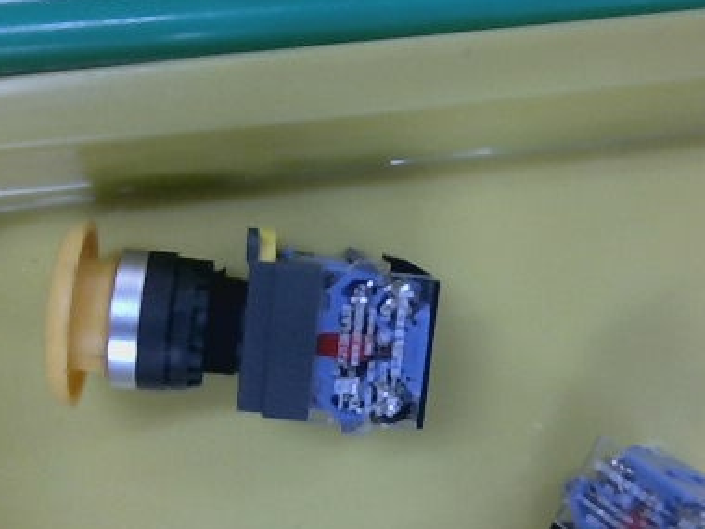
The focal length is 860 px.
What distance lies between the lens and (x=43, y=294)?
201 millimetres

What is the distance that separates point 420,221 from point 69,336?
0.082 m

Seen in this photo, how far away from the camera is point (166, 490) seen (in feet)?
0.682

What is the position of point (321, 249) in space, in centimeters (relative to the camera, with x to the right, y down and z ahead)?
(-0.7, -0.3, 20.3)

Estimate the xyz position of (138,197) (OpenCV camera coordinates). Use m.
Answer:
(-0.048, -0.015, 0.199)

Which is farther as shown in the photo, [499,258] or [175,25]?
[499,258]

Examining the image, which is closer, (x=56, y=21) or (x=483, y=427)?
(x=56, y=21)

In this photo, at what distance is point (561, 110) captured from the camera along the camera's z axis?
0.183 m

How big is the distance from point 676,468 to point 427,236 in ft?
0.251

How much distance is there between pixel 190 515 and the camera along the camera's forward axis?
0.686 feet

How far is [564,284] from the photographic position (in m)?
0.208

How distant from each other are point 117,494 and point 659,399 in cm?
13.5

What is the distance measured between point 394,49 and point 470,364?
0.079 m

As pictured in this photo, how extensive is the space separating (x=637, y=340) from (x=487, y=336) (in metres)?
0.038

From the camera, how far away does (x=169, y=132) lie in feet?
0.559

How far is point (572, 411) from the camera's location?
0.212 meters

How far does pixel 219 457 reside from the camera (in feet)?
0.682

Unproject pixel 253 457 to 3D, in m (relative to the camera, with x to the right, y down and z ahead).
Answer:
(-0.024, 0.047, 0.208)

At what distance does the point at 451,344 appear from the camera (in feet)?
0.683

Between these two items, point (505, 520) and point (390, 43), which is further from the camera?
point (505, 520)

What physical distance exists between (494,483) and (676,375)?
5.3cm
